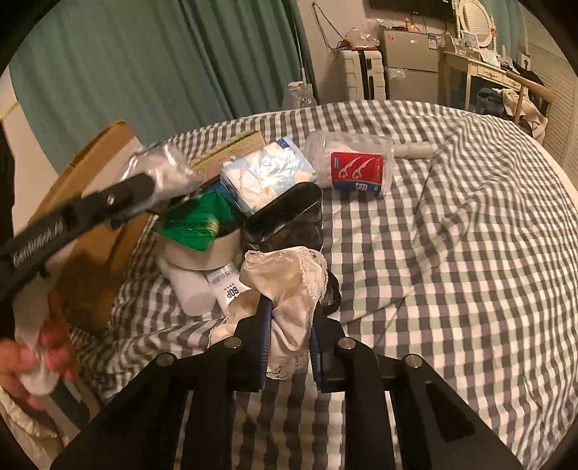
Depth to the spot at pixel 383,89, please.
approximately 110.9 cm

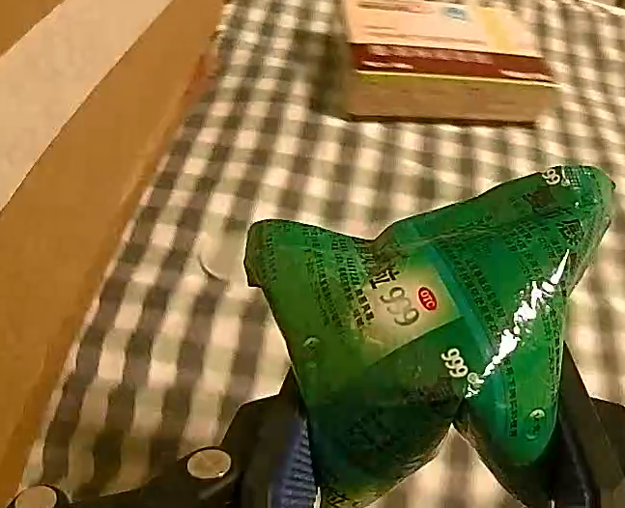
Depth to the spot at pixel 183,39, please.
approximately 23.9 cm

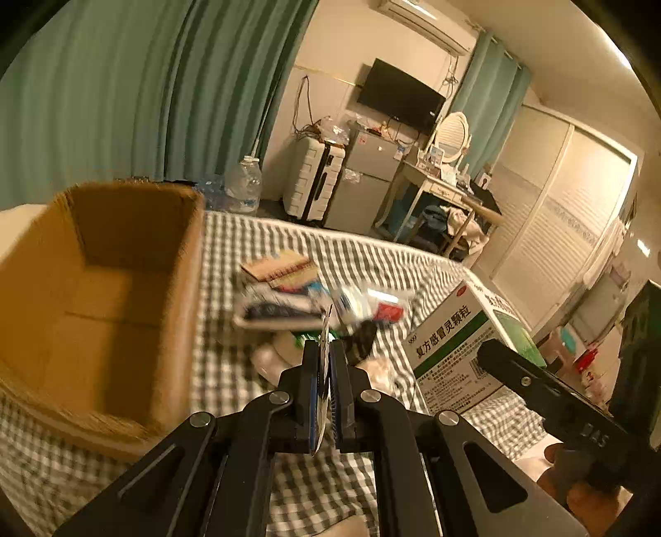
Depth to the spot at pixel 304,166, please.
approximately 149.9 cm

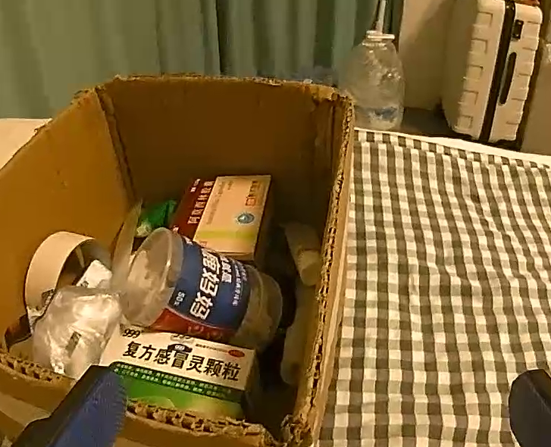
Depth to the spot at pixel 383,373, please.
approximately 31.8 cm

